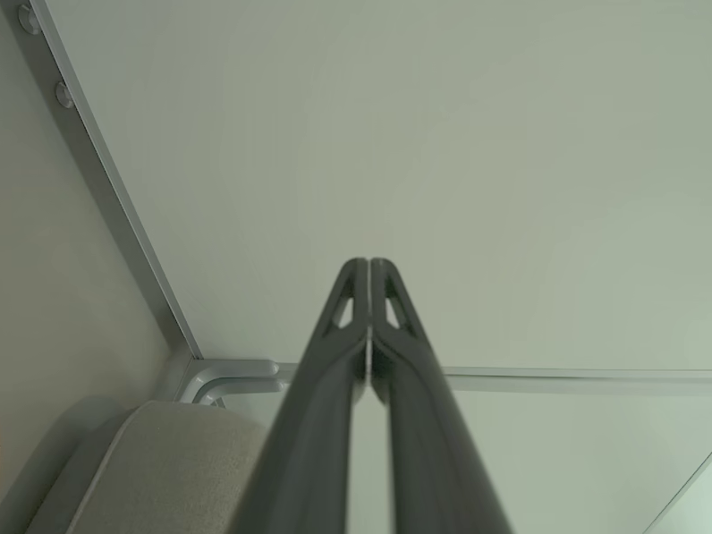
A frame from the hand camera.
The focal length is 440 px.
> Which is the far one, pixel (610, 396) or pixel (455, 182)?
pixel (610, 396)
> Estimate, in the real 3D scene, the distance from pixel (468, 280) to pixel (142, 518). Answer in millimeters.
556mm
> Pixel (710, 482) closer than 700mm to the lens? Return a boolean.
false
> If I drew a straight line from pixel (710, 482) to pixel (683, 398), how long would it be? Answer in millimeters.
385mm
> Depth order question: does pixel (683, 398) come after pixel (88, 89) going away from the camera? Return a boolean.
true
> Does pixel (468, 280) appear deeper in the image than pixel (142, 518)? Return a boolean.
true
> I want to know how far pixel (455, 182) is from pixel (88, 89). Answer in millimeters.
513mm
